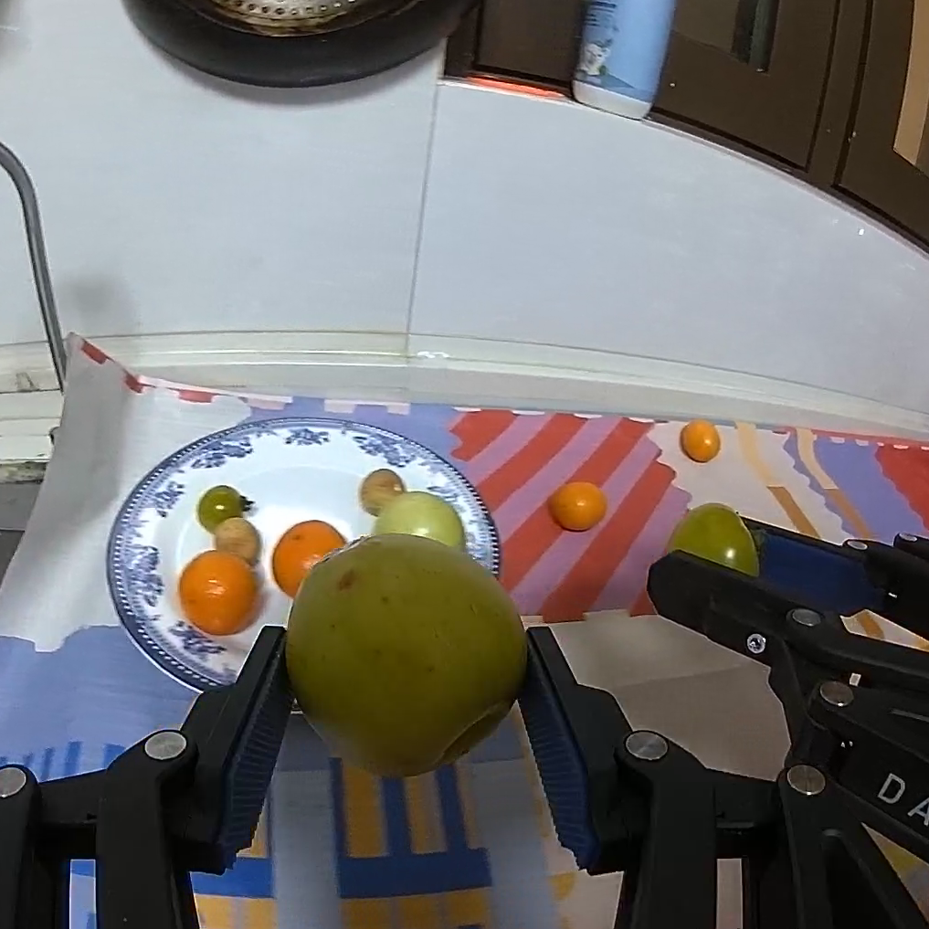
Not the length, the width: how wide is the large green apple? 45 mm
Is the blue-and-white plate nearer to the camera than the large green apple, or the other way round? the large green apple
How far back from the lens is the colourful mat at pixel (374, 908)? 174 mm
